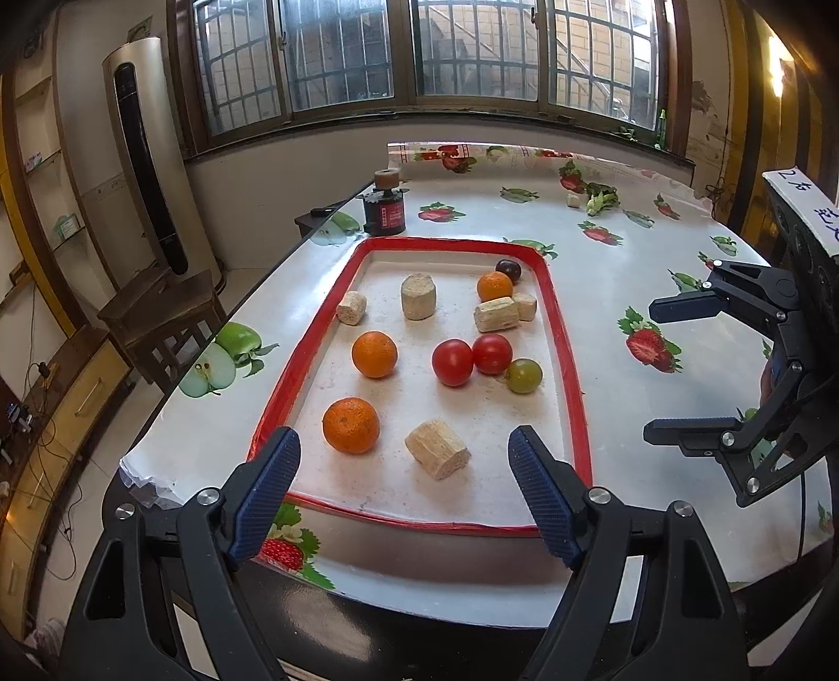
Query: In this photo, with respect to the green tomato located at [523, 372], does the orange located at [351, 421] appear left or right?
Result: left
Query: How must the orange located at [351, 421] translate in the camera frame (left/right, up/down, forward/back) to arrive where the red-rimmed tray located at [383, 485] is?
Result: 19 millimetres right; 42 millimetres down; 0 millimetres back
Query: Which 3D move takes the red-rimmed tray located at [383, 485] to the red tomato located at [452, 355], stated as camera left/right, up/down and forward/back distances?
Result: 48 millimetres right; 80 millimetres up; 42 millimetres forward
Query: Can you tell me if the red tomato located at [452, 355] is narrow enough for a gripper that opens to 10 millimetres? Return a boolean.
Result: false
Query: if the fingers only open to 20 millimetres, is the orange located at [351, 421] too wide for them? Return a boolean.
Result: true
Query: In the image, should the red-rimmed tray located at [383, 485] move up or down to reach the green tomato located at [523, 372]?
Result: up
